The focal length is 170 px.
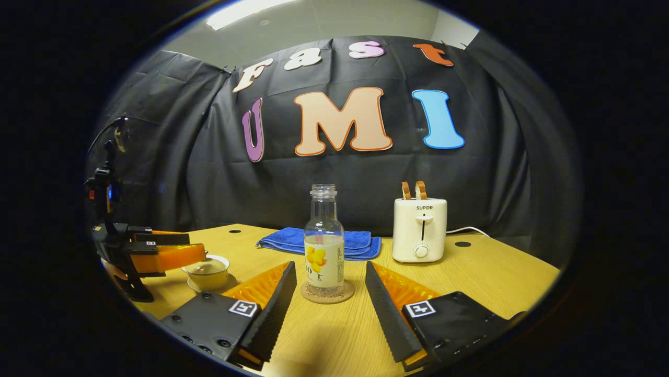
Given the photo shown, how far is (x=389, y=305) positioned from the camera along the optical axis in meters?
0.073

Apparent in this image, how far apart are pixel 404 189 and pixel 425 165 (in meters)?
0.201

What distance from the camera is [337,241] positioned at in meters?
0.226

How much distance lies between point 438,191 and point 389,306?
1.868ft

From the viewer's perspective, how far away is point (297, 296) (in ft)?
0.752

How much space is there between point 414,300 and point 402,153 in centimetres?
56.6

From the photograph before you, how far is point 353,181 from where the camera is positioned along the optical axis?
616 millimetres

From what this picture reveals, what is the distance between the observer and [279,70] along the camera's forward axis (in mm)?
703

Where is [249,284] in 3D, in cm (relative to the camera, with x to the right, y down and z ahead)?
(-6.4, 7.6, 9.2)

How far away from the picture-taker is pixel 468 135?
1.506 ft

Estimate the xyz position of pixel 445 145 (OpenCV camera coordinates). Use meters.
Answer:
(0.402, -0.198, 0.497)

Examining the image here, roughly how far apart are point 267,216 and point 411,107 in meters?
0.852

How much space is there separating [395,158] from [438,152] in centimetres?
17.0

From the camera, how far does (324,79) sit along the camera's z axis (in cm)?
61.3

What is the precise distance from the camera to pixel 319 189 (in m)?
0.238

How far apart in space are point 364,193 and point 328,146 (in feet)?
0.823

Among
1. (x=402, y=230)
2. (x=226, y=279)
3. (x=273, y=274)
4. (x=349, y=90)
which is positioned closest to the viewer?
(x=273, y=274)

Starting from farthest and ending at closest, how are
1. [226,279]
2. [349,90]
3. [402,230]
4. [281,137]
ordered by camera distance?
1. [281,137]
2. [349,90]
3. [402,230]
4. [226,279]

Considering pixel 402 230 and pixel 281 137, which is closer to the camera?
pixel 402 230

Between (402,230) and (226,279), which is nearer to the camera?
(226,279)

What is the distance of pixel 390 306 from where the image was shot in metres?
0.072

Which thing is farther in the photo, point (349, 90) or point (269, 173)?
point (269, 173)

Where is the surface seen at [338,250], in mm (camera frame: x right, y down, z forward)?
(3, 94, 228)
